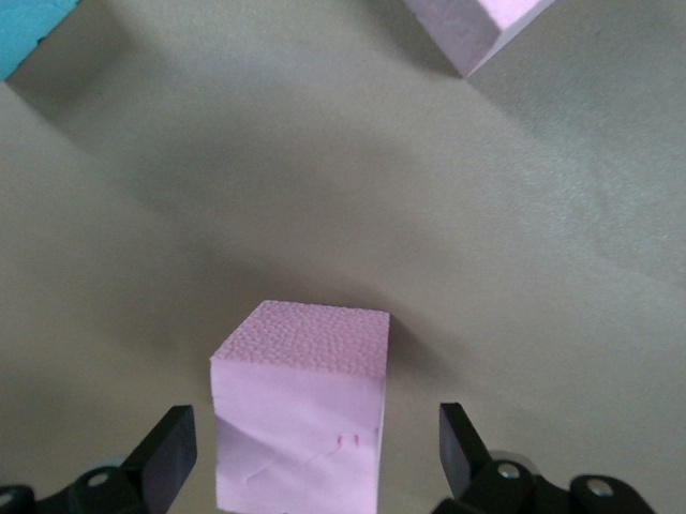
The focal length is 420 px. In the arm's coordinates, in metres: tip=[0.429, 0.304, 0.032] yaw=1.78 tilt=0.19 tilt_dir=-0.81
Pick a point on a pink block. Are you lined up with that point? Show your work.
Pink block: at (301, 423)
Spot straight below the gripper: (318, 409)
Gap right in the picture: about 0.000 m
Gap up in the picture: about 0.010 m, ignoring height (the point only appears below the landing spot because of the viewpoint)
Picture right, in the arm's axes = (cos(yaw), sin(yaw)) = (cos(1.78), sin(1.78)) = (-0.208, 0.978)
Picture up, in the arm's axes = (-sin(yaw), cos(yaw)) = (-0.978, -0.208)
Move = gap right * picture right + gap up * picture up = 0.000 * (-0.208, 0.978) + 0.010 * (-0.978, -0.208) = (-0.010, -0.002) m
New position = tip + move = (0.429, 0.304) + (-0.010, -0.002) = (0.419, 0.302) m
Distance to move = sqrt((-0.010)^2 + (-0.002)^2) = 0.010 m
Lined up (within 0.02 m)? 0.010 < 0.02, so yes
